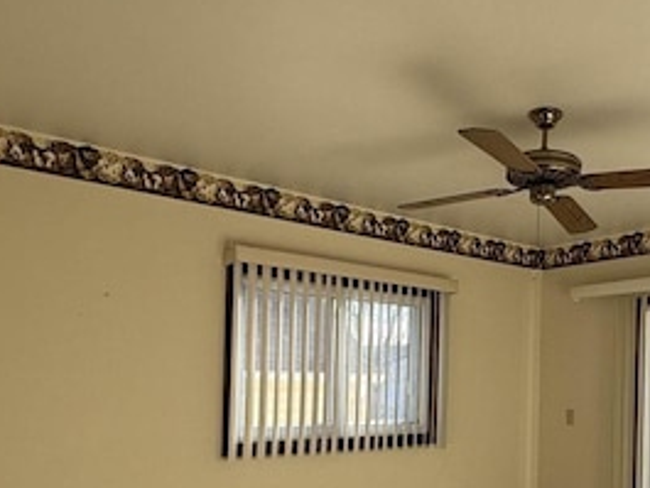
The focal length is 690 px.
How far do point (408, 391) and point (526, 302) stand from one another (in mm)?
1224

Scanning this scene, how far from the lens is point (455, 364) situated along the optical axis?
4402mm

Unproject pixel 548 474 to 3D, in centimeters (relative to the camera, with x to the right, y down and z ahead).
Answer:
(159, 163, 453)

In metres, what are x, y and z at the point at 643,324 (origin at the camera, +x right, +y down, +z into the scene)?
(2.00, 0.48, 4.00)

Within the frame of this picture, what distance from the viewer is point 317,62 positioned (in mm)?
2395

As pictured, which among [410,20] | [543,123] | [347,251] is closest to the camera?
[410,20]

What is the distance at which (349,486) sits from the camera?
3901mm

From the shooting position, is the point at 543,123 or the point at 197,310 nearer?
the point at 543,123

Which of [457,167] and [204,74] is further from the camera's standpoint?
[457,167]

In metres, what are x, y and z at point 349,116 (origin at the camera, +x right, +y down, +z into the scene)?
(0.12, -0.47, 2.81)

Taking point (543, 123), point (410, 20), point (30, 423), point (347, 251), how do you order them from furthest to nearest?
point (347, 251)
point (30, 423)
point (543, 123)
point (410, 20)

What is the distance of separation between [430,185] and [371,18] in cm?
163

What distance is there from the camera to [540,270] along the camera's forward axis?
4867mm

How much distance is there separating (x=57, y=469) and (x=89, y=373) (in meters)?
0.43

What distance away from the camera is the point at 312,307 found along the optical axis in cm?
387

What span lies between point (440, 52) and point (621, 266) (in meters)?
2.70

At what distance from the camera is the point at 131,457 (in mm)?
3347

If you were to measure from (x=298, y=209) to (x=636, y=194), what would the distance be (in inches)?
71.7

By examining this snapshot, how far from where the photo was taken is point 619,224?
4088 mm

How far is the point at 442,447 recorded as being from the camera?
4.26m

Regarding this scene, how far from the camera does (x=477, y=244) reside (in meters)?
4.60

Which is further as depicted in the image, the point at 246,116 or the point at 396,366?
the point at 396,366

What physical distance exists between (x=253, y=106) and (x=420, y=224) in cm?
178
